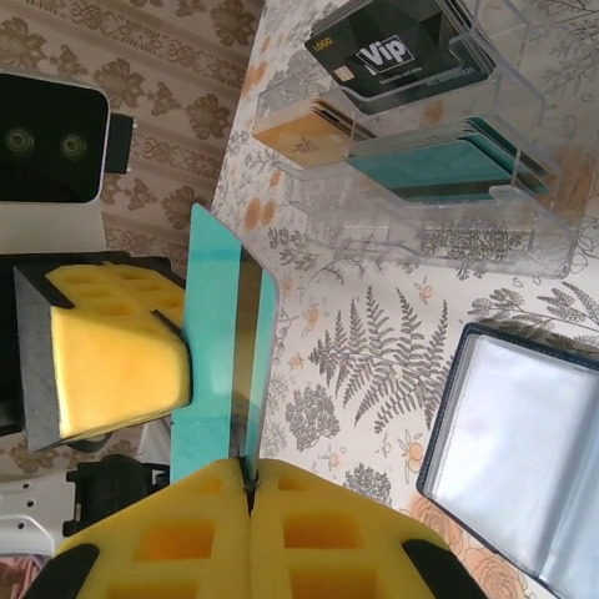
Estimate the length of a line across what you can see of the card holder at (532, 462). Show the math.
Actual size ≈ 10.0 cm
Edge pixels: (519, 567), (581, 358)
Apparent size = √((581 - 519)² + (567 - 358)²) = 218 px
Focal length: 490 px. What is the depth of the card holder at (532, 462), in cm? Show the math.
Depth = focal length · actual size / apparent size = 490 · 10.0 / 218 = 22.5 cm
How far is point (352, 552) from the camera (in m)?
0.060
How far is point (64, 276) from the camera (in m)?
0.149
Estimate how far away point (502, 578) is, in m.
0.235
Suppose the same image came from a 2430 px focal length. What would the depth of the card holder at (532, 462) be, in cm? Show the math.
Depth = focal length · actual size / apparent size = 2430 · 10.0 / 218 = 111.5 cm
